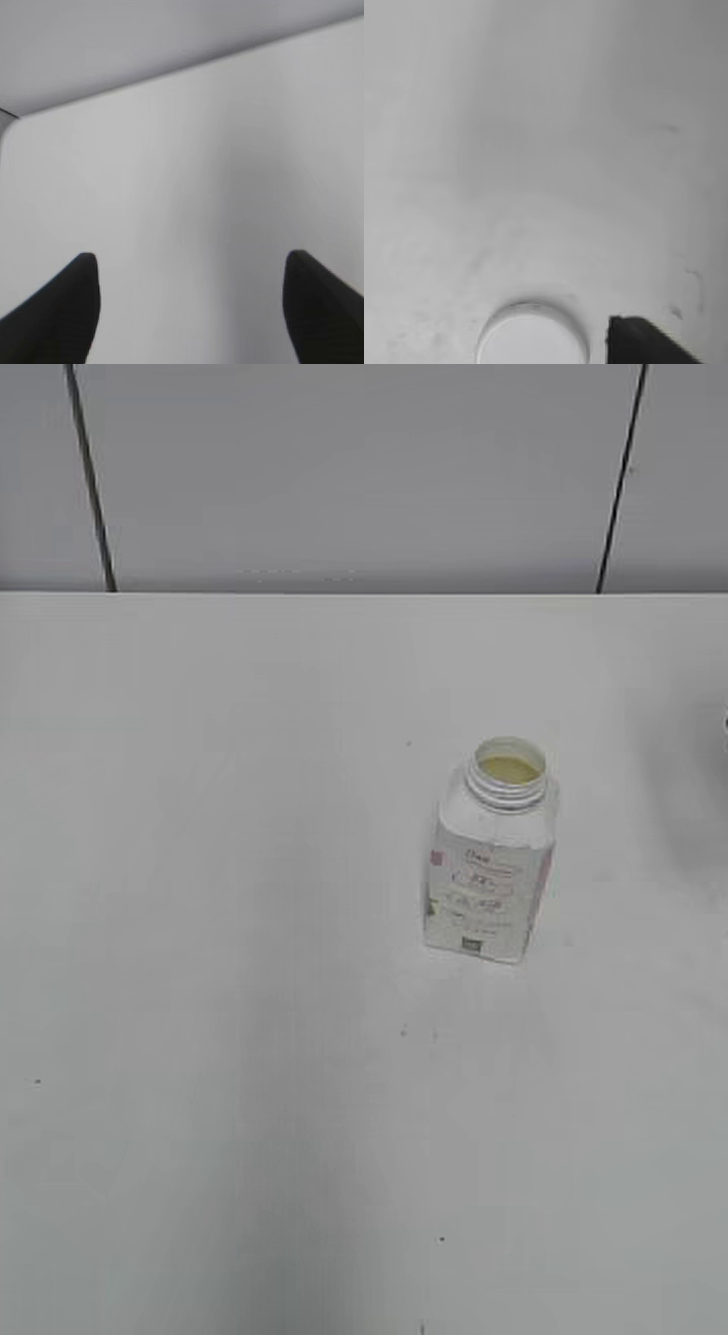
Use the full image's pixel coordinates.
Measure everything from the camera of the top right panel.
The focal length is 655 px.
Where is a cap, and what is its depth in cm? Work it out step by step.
Pixel: (532, 358)
Edge pixels: (475, 359), (588, 359)
Size in the image = 588 - 475 = 113 px
Actual size: about 4.0 cm
Distance = focal length * actual size / size in the image = 655 * 4.0 / 113 = 23.2 cm
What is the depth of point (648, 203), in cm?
22.6
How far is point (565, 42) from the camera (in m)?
0.224
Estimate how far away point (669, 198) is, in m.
0.225
